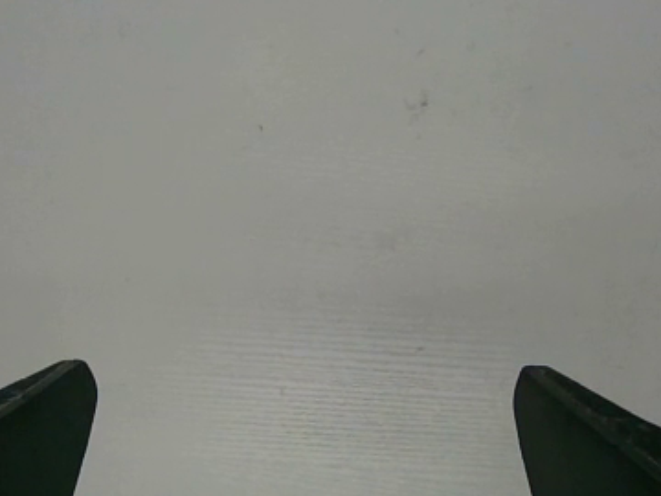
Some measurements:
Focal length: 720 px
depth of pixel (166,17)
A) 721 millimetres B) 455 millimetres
B
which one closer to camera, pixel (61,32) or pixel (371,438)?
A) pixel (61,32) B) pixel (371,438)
B
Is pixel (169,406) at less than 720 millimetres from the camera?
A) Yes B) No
A
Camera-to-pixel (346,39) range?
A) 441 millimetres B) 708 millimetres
A
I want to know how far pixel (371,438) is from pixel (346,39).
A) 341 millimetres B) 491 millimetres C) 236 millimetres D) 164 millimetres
C
